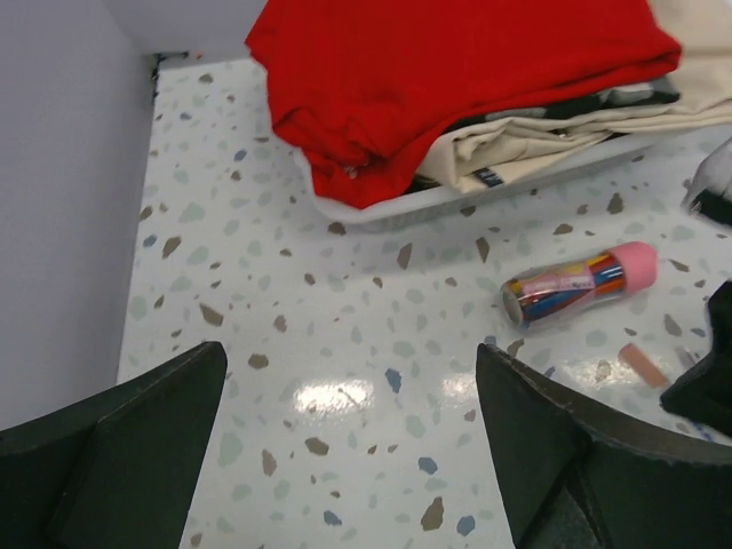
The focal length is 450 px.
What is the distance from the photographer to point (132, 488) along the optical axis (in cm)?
8.9

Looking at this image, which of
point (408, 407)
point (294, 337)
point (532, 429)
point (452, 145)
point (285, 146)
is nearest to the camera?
point (532, 429)

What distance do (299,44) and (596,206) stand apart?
12.24 inches

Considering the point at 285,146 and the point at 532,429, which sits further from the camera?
the point at 285,146

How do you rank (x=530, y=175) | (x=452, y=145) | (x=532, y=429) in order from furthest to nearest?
(x=530, y=175) → (x=452, y=145) → (x=532, y=429)

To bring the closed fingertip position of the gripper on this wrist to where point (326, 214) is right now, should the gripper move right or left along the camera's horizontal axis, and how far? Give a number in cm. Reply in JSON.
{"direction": "left", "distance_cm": 2.7}

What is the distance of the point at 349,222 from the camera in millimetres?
331

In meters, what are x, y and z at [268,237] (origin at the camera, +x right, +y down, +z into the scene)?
(-0.106, -0.041, 0.449)

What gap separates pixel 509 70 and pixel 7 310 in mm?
411

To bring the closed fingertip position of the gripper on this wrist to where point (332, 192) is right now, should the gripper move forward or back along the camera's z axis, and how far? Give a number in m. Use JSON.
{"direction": "forward", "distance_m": 0.170}

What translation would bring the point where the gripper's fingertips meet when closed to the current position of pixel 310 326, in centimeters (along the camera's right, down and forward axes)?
(-5.0, 2.0, 26.3)

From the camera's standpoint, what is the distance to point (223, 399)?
15.51 inches

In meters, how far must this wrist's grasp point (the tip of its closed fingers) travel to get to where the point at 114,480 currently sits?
0.08

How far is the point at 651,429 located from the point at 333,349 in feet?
1.10

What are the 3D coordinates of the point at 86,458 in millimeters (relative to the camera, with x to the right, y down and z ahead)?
(-49, 30, 75)

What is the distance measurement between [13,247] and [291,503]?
0.987 ft

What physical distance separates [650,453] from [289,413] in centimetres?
35.4

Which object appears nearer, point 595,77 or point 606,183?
point 595,77

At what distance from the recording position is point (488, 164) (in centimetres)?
32.2

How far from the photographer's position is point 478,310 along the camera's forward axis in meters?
0.40

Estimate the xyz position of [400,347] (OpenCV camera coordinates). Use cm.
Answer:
(2.4, 6.1, 39.6)

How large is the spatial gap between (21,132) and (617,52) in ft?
1.51

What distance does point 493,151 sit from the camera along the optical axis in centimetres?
31.7

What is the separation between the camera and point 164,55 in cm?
57.2

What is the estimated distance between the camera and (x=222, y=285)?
17.09 inches

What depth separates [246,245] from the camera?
44.8cm

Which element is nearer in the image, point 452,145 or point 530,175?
point 452,145
